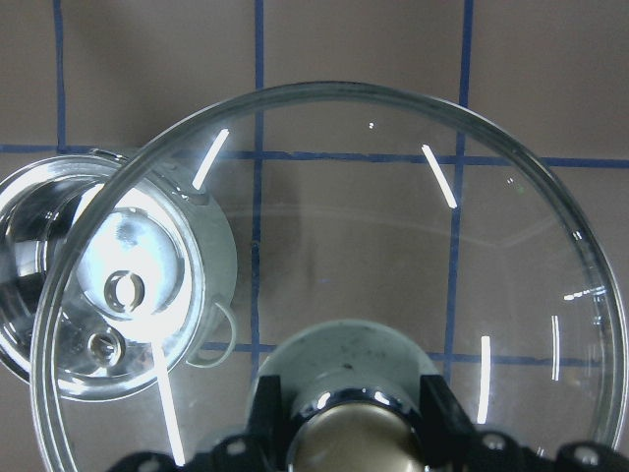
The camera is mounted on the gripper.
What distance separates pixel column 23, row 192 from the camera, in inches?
17

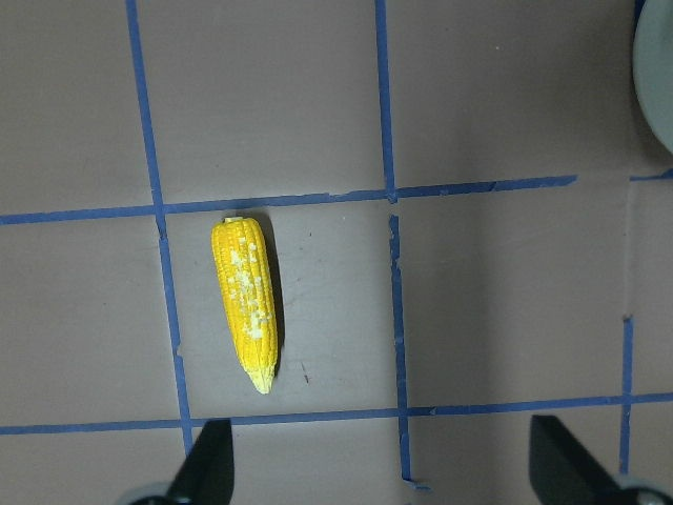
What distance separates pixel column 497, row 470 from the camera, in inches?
22

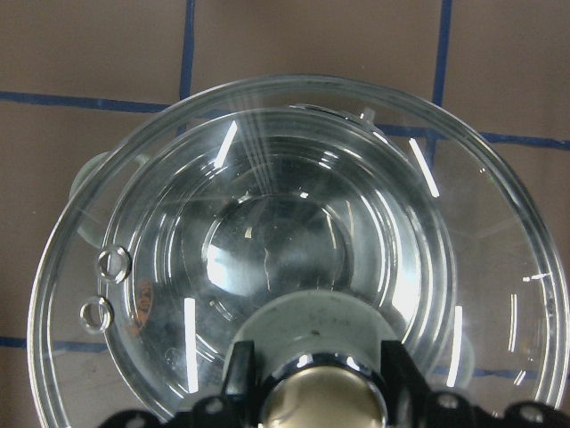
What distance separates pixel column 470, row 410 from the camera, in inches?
4

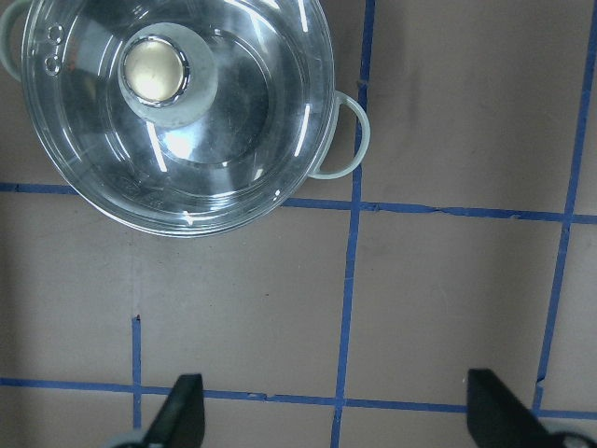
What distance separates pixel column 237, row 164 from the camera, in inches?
16

